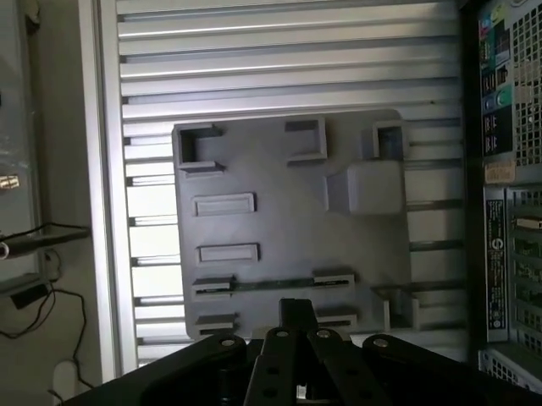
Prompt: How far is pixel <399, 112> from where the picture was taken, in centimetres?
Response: 32.0 centimetres.

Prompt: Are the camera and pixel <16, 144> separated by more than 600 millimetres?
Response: Yes

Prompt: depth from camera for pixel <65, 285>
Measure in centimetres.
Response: 120.7 centimetres from the camera.

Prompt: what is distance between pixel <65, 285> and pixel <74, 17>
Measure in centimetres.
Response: About 96.9 centimetres apart.

